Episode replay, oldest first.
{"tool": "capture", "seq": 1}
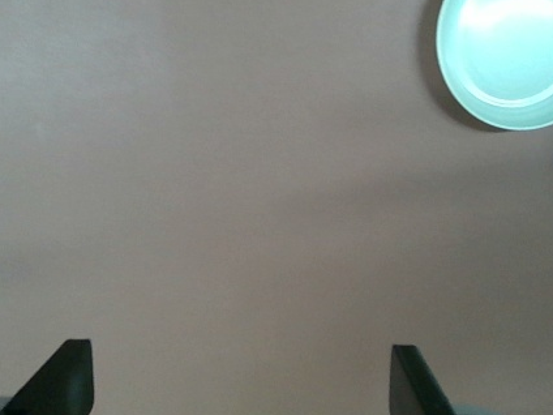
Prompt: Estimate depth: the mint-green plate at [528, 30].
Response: 21 inches

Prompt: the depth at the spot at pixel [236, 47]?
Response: 20 inches

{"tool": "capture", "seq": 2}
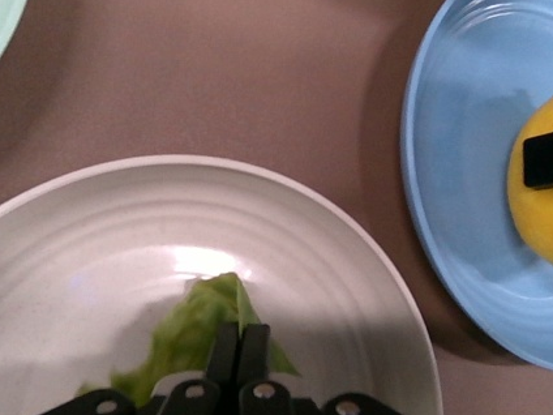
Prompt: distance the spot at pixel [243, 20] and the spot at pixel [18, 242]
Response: 5 inches

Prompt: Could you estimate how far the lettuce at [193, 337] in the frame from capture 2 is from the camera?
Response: 7 inches

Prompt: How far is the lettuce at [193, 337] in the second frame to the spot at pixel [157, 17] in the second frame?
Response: 5 inches

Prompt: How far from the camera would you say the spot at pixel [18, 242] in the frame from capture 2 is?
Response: 6 inches

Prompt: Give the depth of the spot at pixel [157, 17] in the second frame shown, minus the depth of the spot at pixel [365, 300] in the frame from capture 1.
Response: -16 inches

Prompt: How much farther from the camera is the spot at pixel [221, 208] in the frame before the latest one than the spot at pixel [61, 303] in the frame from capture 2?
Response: 16 inches

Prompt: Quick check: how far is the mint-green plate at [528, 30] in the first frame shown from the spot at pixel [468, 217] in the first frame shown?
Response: 8 inches

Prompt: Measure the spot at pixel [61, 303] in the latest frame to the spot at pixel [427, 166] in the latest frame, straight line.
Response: 6 inches

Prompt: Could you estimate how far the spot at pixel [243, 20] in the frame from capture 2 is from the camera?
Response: 8 inches

